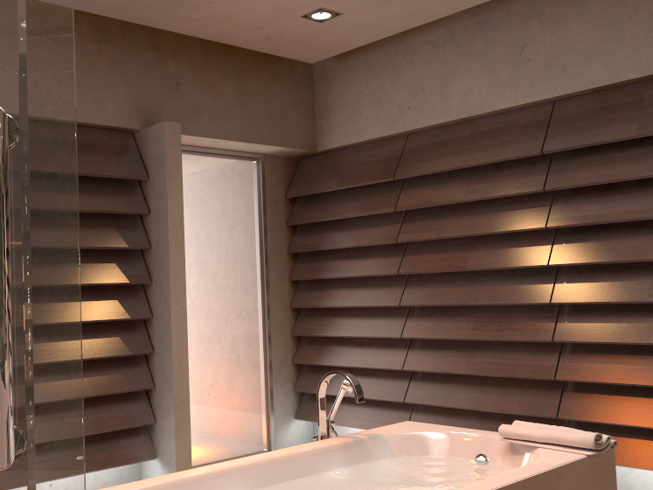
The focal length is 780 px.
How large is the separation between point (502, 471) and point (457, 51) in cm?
255

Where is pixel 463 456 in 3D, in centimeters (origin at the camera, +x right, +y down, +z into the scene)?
(52, 80, 294)

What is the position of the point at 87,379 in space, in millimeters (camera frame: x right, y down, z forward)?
(-1225, 689, 3936)

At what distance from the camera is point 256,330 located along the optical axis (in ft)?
16.9

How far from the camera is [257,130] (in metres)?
4.90

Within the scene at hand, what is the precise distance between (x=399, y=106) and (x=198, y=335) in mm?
1876

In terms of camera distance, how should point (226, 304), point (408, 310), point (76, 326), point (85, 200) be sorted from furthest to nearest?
point (226, 304)
point (408, 310)
point (85, 200)
point (76, 326)

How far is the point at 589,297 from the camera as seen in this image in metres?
3.78

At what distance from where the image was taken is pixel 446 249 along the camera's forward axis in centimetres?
446

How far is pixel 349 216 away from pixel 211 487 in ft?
8.83

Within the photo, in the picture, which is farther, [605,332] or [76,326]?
[605,332]

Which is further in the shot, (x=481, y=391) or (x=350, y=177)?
(x=350, y=177)

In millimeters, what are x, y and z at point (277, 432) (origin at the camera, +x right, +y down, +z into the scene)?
(-328, 1253, 5168)

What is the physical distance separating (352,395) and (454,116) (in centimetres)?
182

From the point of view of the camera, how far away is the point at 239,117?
15.7 feet

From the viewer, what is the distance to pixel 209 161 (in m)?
4.97

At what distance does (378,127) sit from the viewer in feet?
15.9

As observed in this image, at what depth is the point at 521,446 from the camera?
2.78 meters

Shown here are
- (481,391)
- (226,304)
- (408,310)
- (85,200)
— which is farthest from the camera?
(226,304)

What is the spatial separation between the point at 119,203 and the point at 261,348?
5.08 feet

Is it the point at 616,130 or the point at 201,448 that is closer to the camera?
the point at 616,130

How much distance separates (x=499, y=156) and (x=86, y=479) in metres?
2.77

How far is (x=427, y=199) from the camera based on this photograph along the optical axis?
449cm
